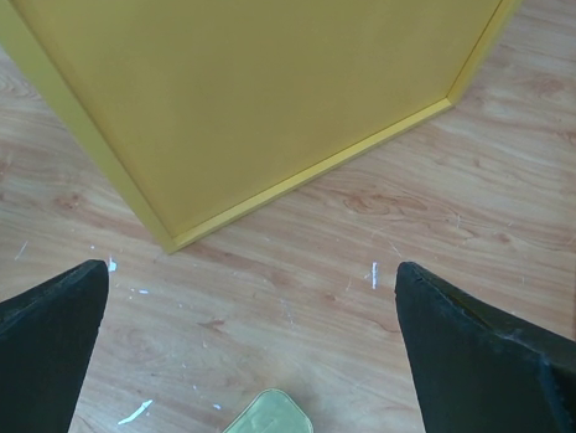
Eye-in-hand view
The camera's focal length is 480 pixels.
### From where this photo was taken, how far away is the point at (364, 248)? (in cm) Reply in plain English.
That's 47.4 cm.

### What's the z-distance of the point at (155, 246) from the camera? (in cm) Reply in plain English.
Its depth is about 46.9 cm.

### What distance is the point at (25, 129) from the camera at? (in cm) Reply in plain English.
51.0 cm.

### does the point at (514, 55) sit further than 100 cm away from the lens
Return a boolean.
False

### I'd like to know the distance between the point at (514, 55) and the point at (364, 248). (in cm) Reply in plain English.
Looks like 29.5 cm.

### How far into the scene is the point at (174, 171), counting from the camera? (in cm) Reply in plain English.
34.3 cm, roughly.

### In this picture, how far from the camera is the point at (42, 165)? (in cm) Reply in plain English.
49.6 cm, roughly.

